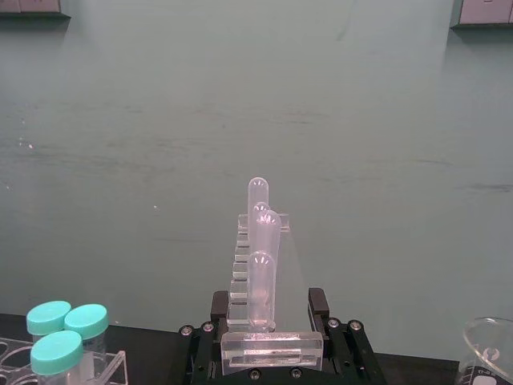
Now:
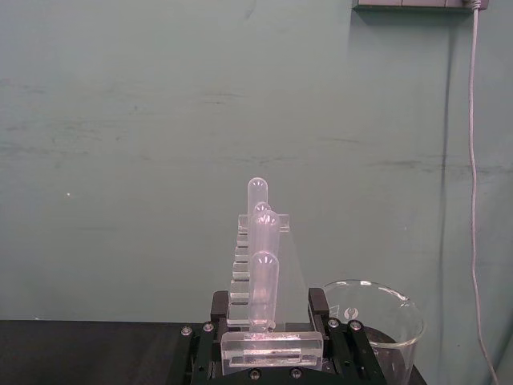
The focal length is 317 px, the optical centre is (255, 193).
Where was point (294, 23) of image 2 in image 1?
[386, 45]
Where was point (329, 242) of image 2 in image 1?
[409, 266]
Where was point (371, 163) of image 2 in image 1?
[461, 186]
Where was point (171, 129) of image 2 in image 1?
[256, 147]
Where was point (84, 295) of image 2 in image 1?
[161, 303]
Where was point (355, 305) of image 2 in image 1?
[497, 346]
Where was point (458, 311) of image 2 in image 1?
out of view
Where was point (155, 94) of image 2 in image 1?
[243, 114]
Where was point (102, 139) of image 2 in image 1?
[190, 155]
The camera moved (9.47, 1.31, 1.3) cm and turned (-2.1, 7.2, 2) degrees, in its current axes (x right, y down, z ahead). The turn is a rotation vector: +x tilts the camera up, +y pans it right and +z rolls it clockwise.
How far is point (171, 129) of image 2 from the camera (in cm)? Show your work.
Same point in image 1: (256, 147)
Lens distortion: small
Without the rotation = (256, 147) rotated by (2.1, -7.2, -2) degrees = (214, 135)
Disparity in x = 214 − 171 = 43 px
Pixels from centre = 214 − 255 = -41 px
Depth = (focal length × move right − pixels from centre × move ahead) / disparity = (317 × 9.47 − (-41) × 1.3) / 43 = (3001.99 − (-53.3)) / 43 = 3055.29 / 43 = 71.1 cm
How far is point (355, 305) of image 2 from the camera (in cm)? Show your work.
Same point in image 1: (497, 346)
Lens distortion: small
Without the rotation = (497, 346) rotated by (2.1, -7.2, -2) degrees = (440, 313)
Disparity in x = 440 − 355 = 85 px
Pixels from centre = 440 − 255 = 185 px
Depth = (focal length × move right − pixels from centre × move ahead) / disparity = (317 × 9.47 − 185 × 1.3) / 85 = (3001.99 − 240.5) / 85 = 2761.49 / 85 = 32.5 cm
